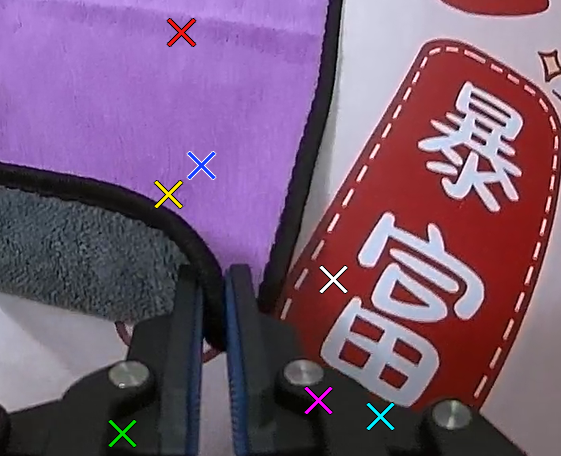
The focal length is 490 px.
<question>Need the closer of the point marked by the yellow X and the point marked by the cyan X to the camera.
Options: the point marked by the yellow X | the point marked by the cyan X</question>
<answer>the point marked by the cyan X</answer>
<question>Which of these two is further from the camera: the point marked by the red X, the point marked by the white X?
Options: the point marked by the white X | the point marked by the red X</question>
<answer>the point marked by the red X</answer>
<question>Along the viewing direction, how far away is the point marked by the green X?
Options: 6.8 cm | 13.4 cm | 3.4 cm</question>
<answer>6.8 cm</answer>
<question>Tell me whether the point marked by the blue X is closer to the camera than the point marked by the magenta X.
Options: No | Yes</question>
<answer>No</answer>
